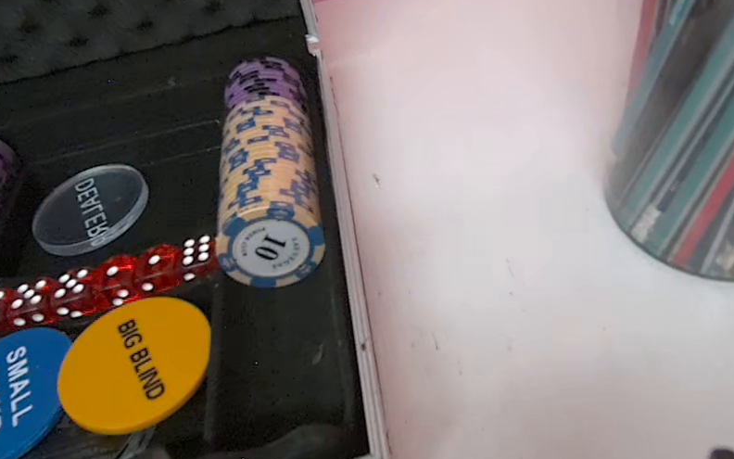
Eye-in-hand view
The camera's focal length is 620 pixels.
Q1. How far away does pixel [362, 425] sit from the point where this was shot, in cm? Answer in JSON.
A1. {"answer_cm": 19.9}

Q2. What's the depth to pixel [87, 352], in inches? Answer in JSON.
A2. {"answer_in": 9.6}

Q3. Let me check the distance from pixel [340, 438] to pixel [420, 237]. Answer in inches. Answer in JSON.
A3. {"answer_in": 4.0}

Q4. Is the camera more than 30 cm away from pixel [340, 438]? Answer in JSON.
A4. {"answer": false}

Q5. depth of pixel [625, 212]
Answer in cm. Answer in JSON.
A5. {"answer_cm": 25.0}

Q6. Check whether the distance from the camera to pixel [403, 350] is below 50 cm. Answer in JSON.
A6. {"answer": true}

